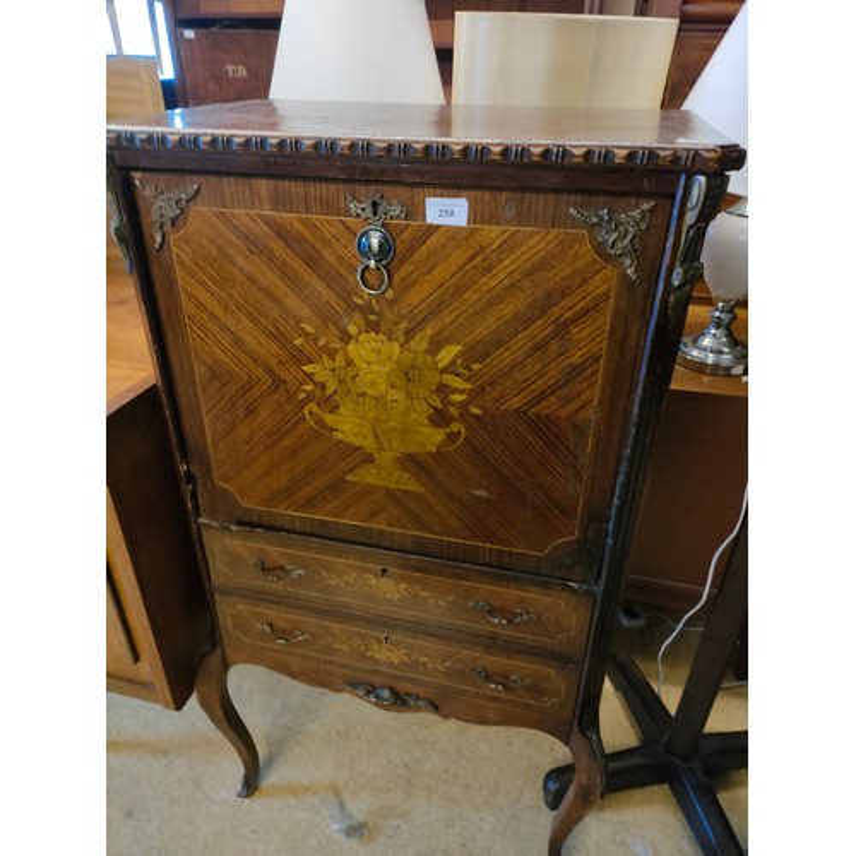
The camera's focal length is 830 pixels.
Quick one: depth of the carved cabinet top edge? A rough figure will do. Tell me briefly.
94 cm from the camera.
Give me the direct distance from the carved cabinet top edge at 435,132 to the inlaid drawer front at 404,591. A rough figure will do. Tell me briefly.
Roughly 64 cm in a straight line.
What is the Euclidean distance between the surface at 651,392 and the surface at 184,449? A rough figure will do. Tell me briefly.
65 cm
Give me the depth of the inlaid drawer front at 404,591. A rough figure will do. Answer in a sentence.
That's 122 cm.
The surface at 184,449 and the surface at 651,392: which one is nearer to the camera? Answer in a sentence.
The surface at 651,392 is nearer.
Camera-to-surface at 338,644 range? A rough figure will do. Tell me briefly.
Estimated at 132 cm.
Tell me the distance between the camera and the surface at 326,490. A rough figure will do. Tell me briefly.
Roughly 116 cm.
